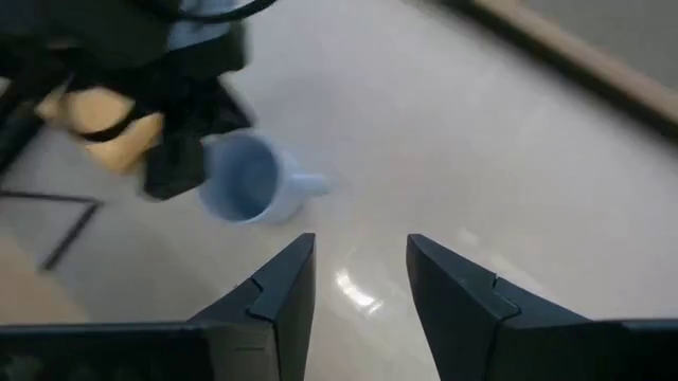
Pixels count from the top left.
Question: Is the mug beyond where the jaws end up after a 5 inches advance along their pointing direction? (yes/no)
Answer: yes

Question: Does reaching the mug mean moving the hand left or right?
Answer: left

